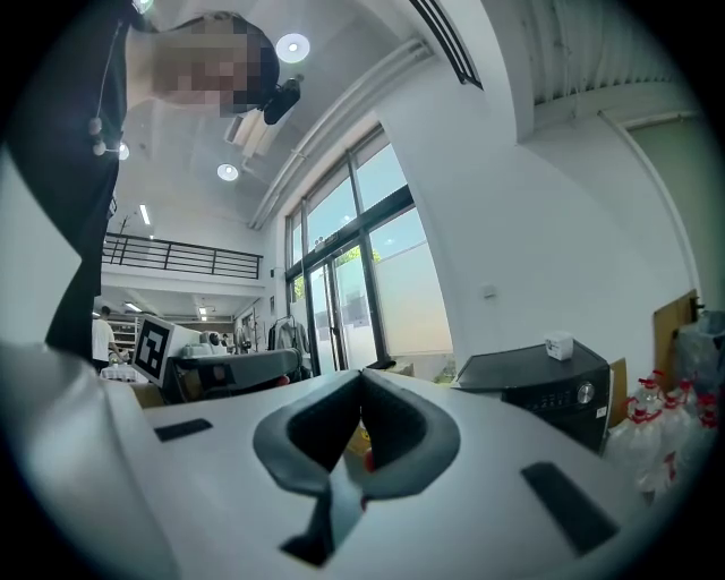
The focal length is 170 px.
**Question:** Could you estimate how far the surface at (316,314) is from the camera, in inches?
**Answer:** 124.0 inches

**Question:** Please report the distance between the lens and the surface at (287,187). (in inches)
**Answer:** 150.3 inches

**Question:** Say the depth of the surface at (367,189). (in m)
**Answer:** 2.561 meters

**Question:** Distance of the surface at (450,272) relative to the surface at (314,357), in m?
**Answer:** 2.768 meters

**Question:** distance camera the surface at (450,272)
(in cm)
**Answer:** 135.7 centimeters

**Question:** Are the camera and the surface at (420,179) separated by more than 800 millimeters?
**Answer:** yep

